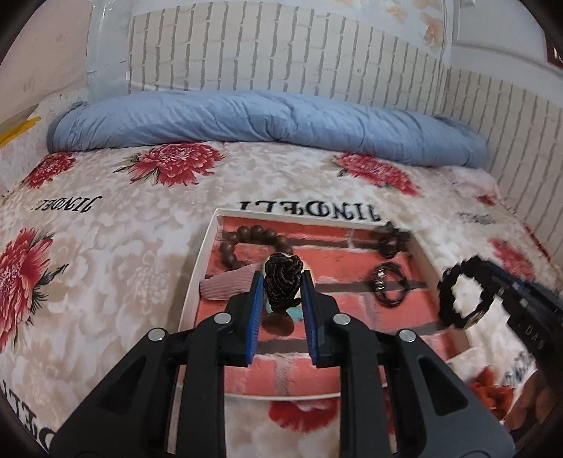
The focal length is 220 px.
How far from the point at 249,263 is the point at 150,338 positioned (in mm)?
214

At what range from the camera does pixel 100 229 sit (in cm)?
27.1

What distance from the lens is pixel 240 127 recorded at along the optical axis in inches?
23.91

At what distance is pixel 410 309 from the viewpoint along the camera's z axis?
9.48 inches

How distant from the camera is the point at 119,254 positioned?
0.24 metres

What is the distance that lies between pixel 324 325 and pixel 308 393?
14.1 cm

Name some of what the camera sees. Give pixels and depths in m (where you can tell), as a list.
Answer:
- brick-patterned tray [207,254]: 0.259 m
- orange scrunchie [488,391]
- dark brown braided hair tie [283,278]

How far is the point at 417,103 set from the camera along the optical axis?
38.72 inches

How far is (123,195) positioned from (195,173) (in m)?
0.17

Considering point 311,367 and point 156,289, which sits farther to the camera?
point 156,289

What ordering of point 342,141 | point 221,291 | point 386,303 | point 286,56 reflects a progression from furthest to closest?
point 286,56
point 342,141
point 386,303
point 221,291

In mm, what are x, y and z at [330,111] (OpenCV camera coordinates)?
(173, -396, 681)

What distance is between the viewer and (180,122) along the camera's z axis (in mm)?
559

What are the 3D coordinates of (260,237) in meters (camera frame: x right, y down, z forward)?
(-0.030, 0.019, 0.305)

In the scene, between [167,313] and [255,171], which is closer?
[167,313]

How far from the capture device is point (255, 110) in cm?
60.0

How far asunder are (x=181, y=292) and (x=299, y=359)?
0.15 m

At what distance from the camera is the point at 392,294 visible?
26.0cm
